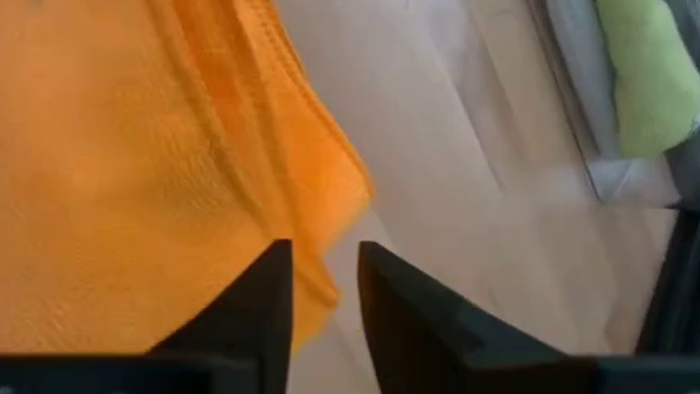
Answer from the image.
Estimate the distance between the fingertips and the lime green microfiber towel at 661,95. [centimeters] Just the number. 31.4
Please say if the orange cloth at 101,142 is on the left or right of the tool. left
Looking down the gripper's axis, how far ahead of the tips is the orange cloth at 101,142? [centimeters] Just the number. 3.0
